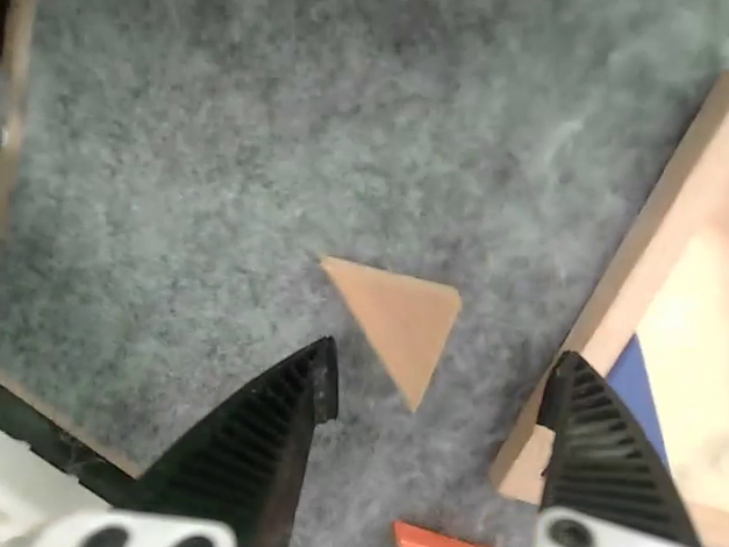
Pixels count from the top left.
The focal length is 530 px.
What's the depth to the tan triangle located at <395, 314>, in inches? 5.7
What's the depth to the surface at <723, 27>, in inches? 4.9
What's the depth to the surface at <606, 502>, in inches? 3.2
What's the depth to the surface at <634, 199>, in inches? 5.5
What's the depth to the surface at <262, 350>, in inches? 5.6
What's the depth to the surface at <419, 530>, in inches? 6.8
